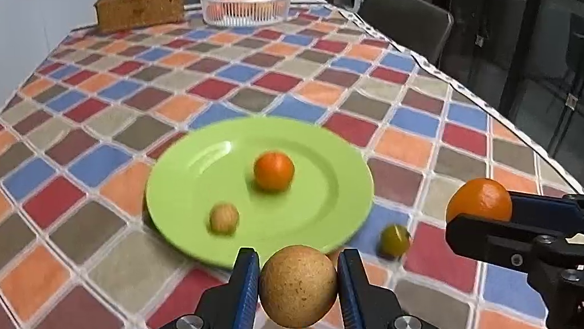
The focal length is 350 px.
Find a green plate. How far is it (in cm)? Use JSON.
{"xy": [331, 220], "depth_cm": 30.2}
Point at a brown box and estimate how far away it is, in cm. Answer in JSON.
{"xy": [139, 7], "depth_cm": 81.8}
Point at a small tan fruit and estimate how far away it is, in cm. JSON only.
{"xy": [224, 218], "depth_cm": 28.4}
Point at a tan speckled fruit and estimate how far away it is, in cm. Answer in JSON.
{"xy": [298, 285], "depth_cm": 10.6}
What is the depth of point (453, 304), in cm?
25.0
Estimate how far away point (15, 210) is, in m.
0.302
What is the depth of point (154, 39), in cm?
75.3
